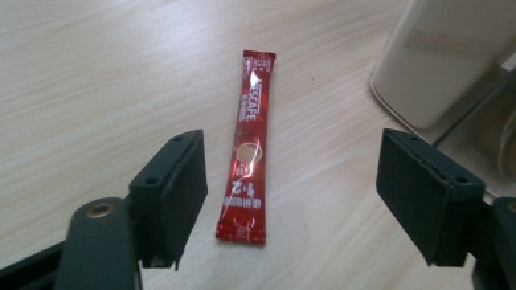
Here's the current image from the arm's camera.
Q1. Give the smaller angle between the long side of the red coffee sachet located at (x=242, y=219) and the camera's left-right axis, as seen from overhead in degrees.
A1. 86

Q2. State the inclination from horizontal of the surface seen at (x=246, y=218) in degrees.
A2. 8

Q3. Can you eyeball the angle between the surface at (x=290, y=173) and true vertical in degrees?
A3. 90

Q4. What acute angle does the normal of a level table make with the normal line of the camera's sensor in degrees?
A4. 33

